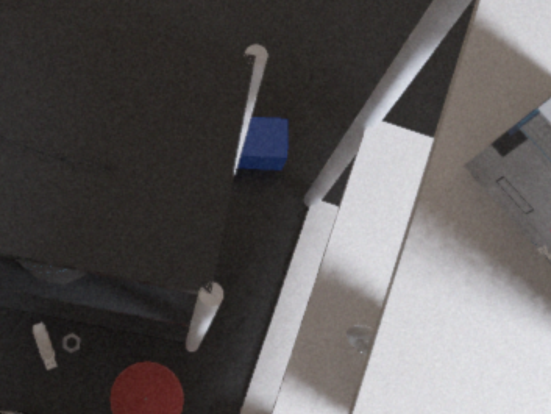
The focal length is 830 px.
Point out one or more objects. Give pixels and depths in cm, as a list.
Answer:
- plug (44, 346): 92.1 cm

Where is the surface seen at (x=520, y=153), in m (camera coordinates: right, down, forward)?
(0.101, -0.022, 0.363)

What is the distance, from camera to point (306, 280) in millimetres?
976

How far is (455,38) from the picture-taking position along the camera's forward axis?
1.080 metres

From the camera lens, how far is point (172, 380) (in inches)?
34.76

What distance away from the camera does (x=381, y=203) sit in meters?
0.705

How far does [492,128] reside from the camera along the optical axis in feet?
1.369

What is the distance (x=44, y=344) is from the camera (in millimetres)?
921

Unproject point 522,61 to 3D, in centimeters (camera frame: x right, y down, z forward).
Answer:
(11.9, -7.1, 42.7)

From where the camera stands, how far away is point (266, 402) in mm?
938

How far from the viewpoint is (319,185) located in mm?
917
